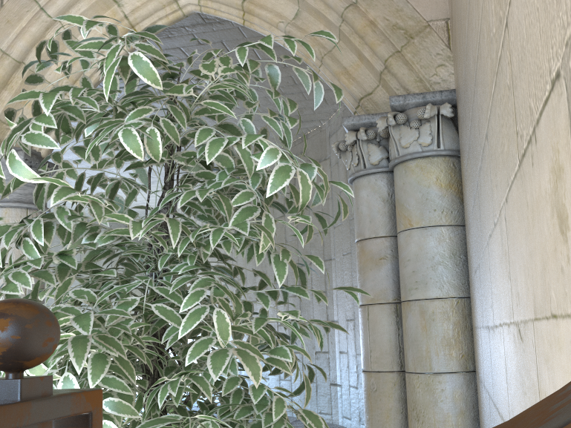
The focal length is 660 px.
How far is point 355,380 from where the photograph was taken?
6.45 m

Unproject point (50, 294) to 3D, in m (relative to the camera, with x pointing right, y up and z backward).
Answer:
(-0.42, -0.14, -1.20)

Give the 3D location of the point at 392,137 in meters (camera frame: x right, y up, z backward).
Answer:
(0.36, 0.26, -2.20)

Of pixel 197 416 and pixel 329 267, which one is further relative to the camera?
pixel 329 267

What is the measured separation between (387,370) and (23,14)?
1.97 meters

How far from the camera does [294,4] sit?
2563 mm

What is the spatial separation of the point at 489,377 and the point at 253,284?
25.5 feet

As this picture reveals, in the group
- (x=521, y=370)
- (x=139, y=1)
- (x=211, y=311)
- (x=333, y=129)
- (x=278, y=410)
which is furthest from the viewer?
(x=333, y=129)

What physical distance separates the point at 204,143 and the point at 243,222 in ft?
1.44

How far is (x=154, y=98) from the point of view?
1.16 m

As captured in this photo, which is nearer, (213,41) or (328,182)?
(328,182)

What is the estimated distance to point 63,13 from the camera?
269 centimetres

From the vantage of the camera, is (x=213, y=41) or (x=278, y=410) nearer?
(x=278, y=410)

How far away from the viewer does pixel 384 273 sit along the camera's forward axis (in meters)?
2.26

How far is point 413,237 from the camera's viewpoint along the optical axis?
83.4 inches

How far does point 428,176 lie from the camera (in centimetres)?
212

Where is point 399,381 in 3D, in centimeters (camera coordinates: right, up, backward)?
(39, -57, -218)

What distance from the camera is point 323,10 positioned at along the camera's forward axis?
2449 mm

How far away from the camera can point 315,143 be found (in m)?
7.69

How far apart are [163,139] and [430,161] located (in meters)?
1.22

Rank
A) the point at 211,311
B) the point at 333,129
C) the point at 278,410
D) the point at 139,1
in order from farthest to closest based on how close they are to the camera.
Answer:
the point at 333,129 → the point at 139,1 → the point at 211,311 → the point at 278,410

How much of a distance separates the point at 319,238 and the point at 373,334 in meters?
5.23

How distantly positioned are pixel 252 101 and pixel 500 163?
1.81 feet
